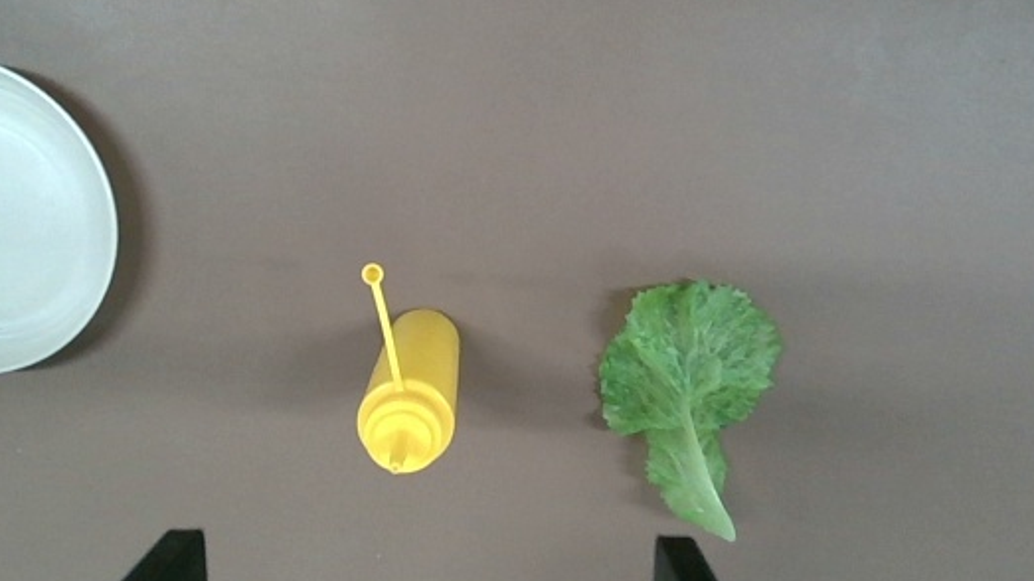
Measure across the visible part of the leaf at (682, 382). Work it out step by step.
Physical size ≈ 14.2 cm
Edge pixels: (657, 489), (707, 283)
Size in pixels = √((707 - 657)² + (489 - 283)²) = 212 px
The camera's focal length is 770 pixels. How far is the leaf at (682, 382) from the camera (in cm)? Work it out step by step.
Depth = focal length · physical size / size in pixels = 770 · 14.2 / 212 = 51.6 cm
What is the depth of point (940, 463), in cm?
53.5
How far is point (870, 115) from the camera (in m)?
0.482
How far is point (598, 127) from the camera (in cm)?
48.1
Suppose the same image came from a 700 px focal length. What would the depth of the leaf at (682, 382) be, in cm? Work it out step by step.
Depth = focal length · physical size / size in pixels = 700 · 14.2 / 212 = 46.9 cm
